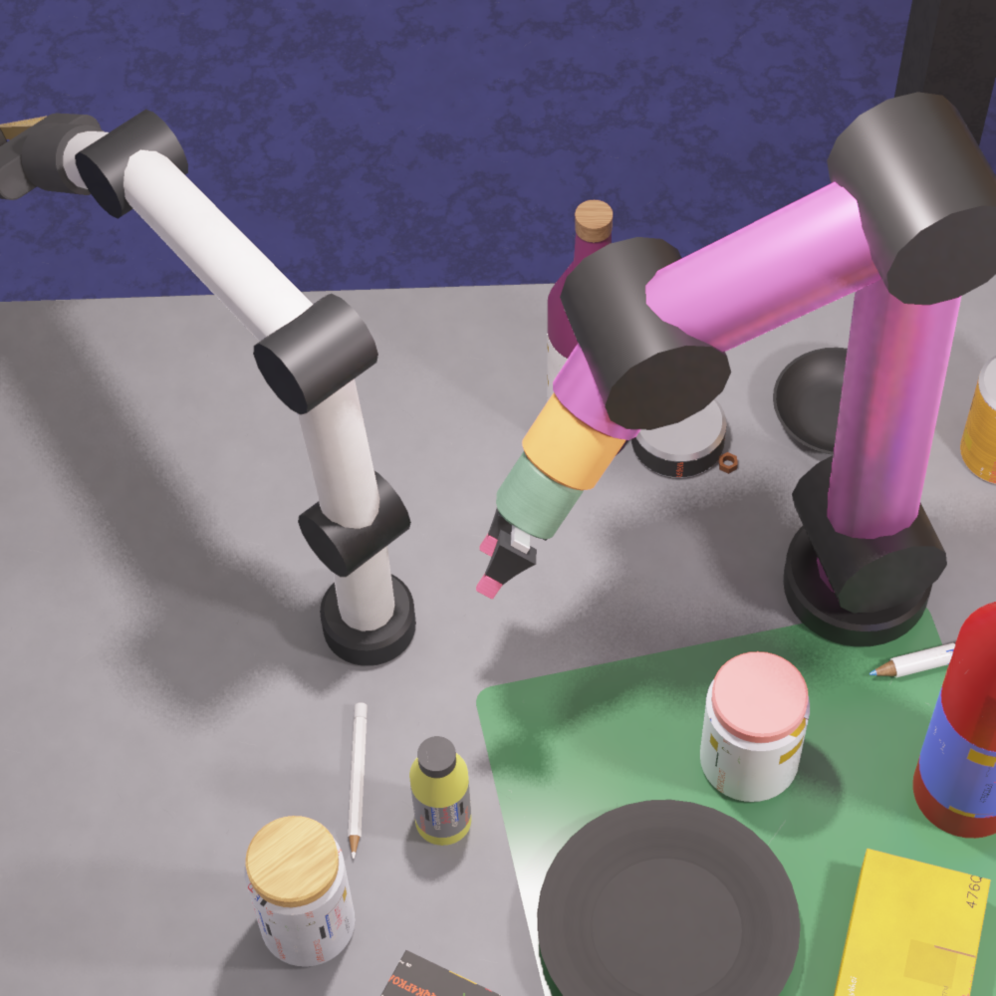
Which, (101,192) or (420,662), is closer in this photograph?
(101,192)

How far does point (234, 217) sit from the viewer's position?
3.134 meters

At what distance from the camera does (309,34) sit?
10.941ft

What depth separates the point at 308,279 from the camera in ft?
10.066

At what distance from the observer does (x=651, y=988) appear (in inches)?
65.98

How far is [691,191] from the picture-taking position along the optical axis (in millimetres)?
3142

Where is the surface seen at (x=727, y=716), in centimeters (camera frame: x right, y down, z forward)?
(17.9, 17.1, 167.6)

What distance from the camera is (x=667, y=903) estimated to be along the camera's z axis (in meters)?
1.714

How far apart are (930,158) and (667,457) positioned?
56.3cm

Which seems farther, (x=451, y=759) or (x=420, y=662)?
(x=420, y=662)

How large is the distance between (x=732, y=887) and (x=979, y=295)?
0.661 metres

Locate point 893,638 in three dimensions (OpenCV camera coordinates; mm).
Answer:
(339, 121, 1838)

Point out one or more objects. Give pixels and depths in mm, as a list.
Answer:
- jar (754, 726): 1671 mm
- nut (728, 458): 1947 mm

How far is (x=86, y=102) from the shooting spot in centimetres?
326.7

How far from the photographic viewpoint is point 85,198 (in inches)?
124.45

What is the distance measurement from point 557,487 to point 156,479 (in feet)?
1.639

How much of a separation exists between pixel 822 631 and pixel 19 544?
0.713 m

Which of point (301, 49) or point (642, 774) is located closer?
point (642, 774)
